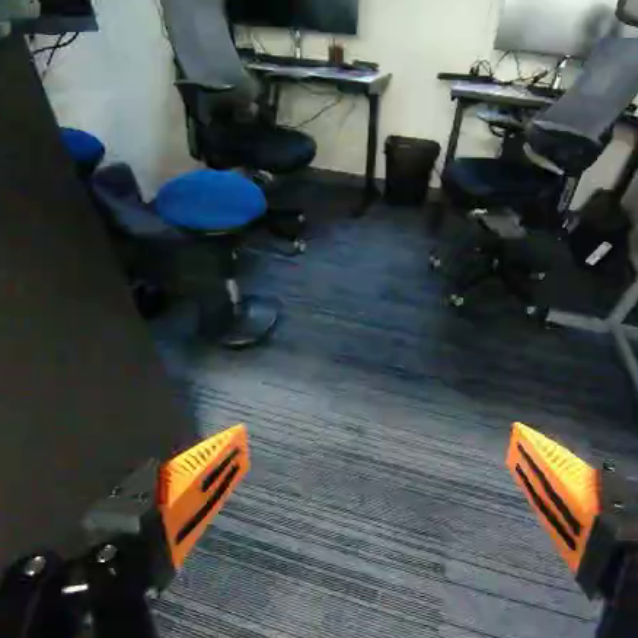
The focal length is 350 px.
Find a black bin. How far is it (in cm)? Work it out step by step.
Position in the image: (410, 168)
Edges: (386, 171), (431, 171)
Size in pixels = 431 − 386 = 45 px
Physical size ≈ 31.8 cm
Depth = focal length × physical size ÷ size in pixels = 350 × 31.8 ÷ 45 = 247.3 cm
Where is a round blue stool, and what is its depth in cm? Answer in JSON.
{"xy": [210, 201], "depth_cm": 104.2}
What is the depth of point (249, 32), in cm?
230.3
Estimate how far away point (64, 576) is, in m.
0.101
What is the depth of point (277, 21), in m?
2.077
